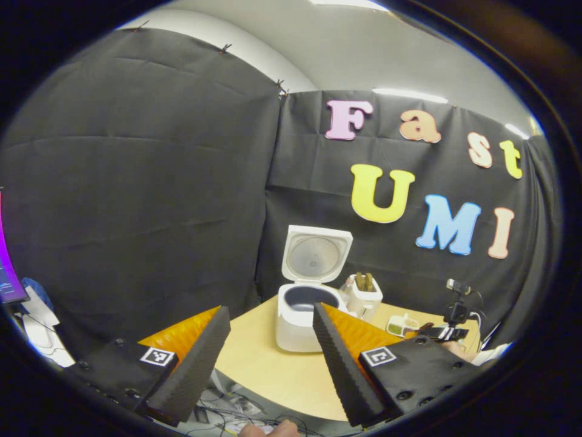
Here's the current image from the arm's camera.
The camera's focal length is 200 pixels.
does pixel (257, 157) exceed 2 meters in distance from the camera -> Nope
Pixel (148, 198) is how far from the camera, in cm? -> Somewhere near 59.9 centimeters.
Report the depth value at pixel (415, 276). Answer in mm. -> Estimated at 892 millimeters.
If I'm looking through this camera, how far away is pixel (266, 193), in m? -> It's about 1.270 meters away.
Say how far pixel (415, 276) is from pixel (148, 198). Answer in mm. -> They're about 1379 millimeters apart.
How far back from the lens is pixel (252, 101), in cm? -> The camera is 99.1 centimeters from pixel (252, 101).
